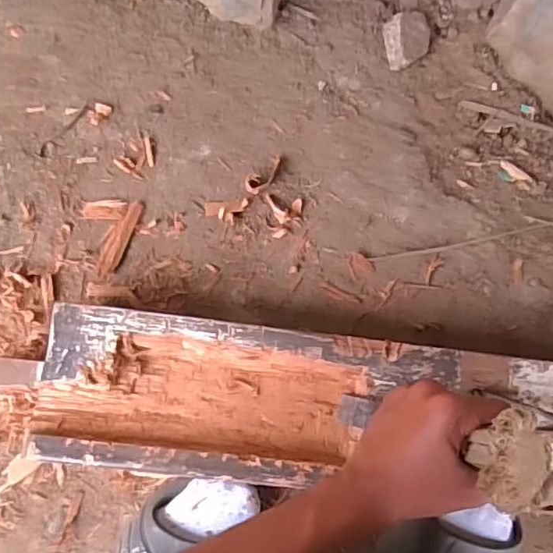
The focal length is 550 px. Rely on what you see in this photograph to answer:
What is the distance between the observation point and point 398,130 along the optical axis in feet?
1.908

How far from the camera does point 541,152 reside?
1.956 ft

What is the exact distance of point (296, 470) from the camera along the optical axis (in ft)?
1.525

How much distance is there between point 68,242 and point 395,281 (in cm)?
31.8

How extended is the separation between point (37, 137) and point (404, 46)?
14.57 inches

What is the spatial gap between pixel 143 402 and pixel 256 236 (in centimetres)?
18.9

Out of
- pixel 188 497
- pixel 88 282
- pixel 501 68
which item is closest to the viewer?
pixel 188 497

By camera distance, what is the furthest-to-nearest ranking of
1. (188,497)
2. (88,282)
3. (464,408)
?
(88,282)
(188,497)
(464,408)

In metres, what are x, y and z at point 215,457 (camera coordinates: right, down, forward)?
(-0.051, 0.154, 0.465)

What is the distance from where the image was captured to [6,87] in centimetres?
56.2

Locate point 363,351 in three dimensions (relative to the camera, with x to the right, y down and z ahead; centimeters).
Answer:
(7.8, 6.7, 48.3)

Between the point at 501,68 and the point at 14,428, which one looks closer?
the point at 14,428

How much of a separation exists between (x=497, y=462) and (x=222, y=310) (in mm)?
303

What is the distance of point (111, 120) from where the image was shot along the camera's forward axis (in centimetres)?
56.4

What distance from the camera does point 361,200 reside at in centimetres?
56.1

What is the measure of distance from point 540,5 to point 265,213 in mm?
316

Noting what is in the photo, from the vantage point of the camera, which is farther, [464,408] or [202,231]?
[202,231]

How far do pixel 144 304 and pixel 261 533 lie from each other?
280mm

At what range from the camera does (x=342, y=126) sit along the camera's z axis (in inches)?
22.48

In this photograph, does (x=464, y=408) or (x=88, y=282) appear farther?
(x=88, y=282)

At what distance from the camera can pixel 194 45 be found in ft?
1.890

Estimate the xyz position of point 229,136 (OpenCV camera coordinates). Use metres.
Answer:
(-0.045, -0.138, 0.569)

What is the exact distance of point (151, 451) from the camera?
46.5 cm
